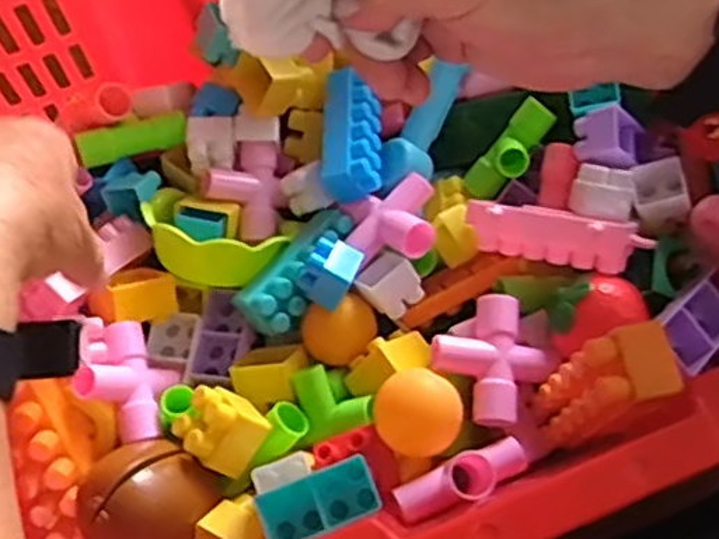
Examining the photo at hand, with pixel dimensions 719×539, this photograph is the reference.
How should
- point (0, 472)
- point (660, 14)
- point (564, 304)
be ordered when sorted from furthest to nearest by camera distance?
point (564, 304) > point (660, 14) > point (0, 472)

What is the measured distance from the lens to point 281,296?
404 mm

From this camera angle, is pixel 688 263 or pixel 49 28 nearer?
pixel 688 263

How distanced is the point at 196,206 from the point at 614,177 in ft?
0.670

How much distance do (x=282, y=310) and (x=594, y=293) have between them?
5.81 inches

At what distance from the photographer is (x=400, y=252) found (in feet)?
1.317

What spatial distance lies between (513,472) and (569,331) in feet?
0.214

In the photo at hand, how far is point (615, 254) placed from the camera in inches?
14.42

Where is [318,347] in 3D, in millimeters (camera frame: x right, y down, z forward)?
(-20, 38, 408)

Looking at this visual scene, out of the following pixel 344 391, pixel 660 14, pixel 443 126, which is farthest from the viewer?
pixel 443 126

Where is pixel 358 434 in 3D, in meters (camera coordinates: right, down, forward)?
(-0.001, 0.072, 0.365)

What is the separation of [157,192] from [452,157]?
0.158 meters

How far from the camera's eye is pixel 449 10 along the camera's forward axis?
0.282 metres

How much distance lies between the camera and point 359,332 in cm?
40.5

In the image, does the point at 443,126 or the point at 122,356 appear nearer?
the point at 122,356

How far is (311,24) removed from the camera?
0.301 meters

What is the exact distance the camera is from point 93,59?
0.472m

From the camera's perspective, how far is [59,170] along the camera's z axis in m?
0.324

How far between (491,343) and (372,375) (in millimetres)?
59

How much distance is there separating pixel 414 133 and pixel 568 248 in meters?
0.109

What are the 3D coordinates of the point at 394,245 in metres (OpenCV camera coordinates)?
(0.017, -0.011, 0.403)

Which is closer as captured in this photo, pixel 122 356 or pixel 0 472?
pixel 0 472

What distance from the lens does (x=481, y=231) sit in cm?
39.5
